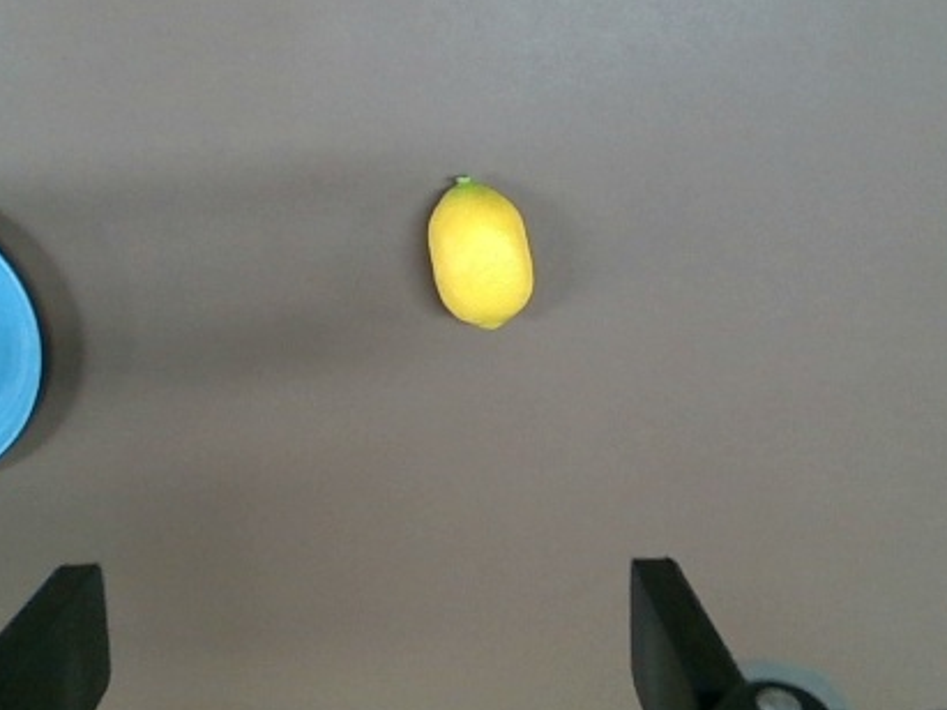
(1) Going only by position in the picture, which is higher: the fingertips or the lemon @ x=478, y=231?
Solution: The lemon @ x=478, y=231
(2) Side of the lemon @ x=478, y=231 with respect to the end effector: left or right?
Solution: Right
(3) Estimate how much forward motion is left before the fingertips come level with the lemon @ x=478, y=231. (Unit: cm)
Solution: 35.6 cm
